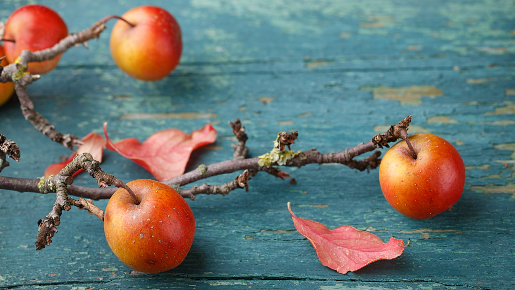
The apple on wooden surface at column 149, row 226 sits 20 cm from the camera.
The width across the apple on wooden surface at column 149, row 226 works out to 4 cm.
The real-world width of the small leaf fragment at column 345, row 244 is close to 2 cm.
